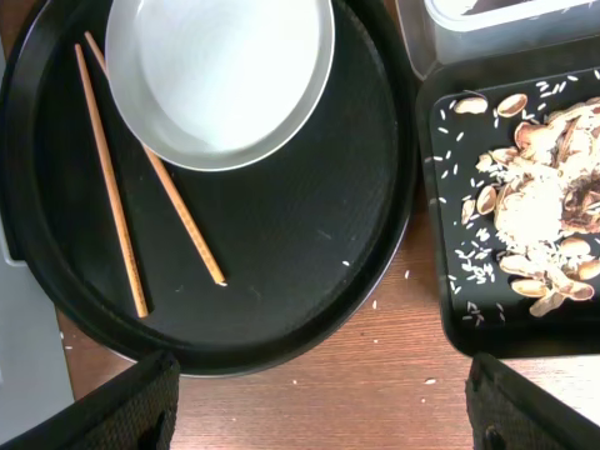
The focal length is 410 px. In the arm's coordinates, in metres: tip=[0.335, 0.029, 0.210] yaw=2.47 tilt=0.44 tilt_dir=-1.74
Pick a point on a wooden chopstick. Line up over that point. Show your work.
Wooden chopstick: at (114, 195)
Where the gripper would land: (382, 261)
Offset right in the picture ≈ -0.231 m
Offset up in the picture ≈ 0.046 m
Picture right, in the arm's axes = (cos(yaw), sin(yaw)) = (cos(2.47), sin(2.47)) = (-0.783, 0.622)
Picture up, in the arm's axes = (-sin(yaw), cos(yaw)) = (-0.622, -0.783)
Move = offset right × picture right + offset up × picture up = -0.231 × (-0.783, 0.622) + 0.046 × (-0.622, -0.783) = (0.152, -0.180) m
Goal = tip + move = (0.335, 0.029) + (0.152, -0.180) = (0.487, -0.151) m
Distance to move = √(0.152² + (-0.180)²) = 0.236 m
Lined up to begin with (within 0.02 m)? 0.236 ≥ 0.02, so no
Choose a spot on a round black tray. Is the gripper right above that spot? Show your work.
Round black tray: at (303, 214)
Where the gripper would land: (382, 261)
Offset right in the picture ≈ -0.063 m
Offset up in the picture ≈ 0.032 m
Picture right, in the arm's axes = (cos(yaw), sin(yaw)) = (cos(2.47), sin(2.47)) = (-0.783, 0.622)
Picture up, in the arm's axes = (-sin(yaw), cos(yaw)) = (-0.622, -0.783)
Move = offset right × picture right + offset up × picture up = -0.063 × (-0.783, 0.622) + 0.032 × (-0.622, -0.783) = (0.029, -0.064) m
Goal = tip + move = (0.335, 0.029) + (0.029, -0.064) = (0.364, -0.035) m
Distance to move = √(0.029² + (-0.064)²) = 0.070 m
Lined up (within 0.02 m)? 0.070 ≥ 0.02, so no
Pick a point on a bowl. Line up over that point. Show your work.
Bowl: at (219, 63)
Where the gripper would land: (382, 261)
Offset right in the picture ≈ -0.133 m
Offset up in the picture ≈ 0.153 m
Picture right, in the arm's axes = (cos(yaw), sin(yaw)) = (cos(2.47), sin(2.47)) = (-0.783, 0.622)
Picture up, in the arm's axes = (-sin(yaw), cos(yaw)) = (-0.622, -0.783)
Move = offset right × picture right + offset up × picture up = -0.133 × (-0.783, 0.622) + 0.153 × (-0.622, -0.783) = (0.009, -0.203) m
Goal = tip + move = (0.335, 0.029) + (0.009, -0.203) = (0.344, -0.174) m
Distance to move = √(0.009² + (-0.203)²) = 0.203 m
Lined up to begin with (within 0.02 m)? 0.203 ≥ 0.02, so no
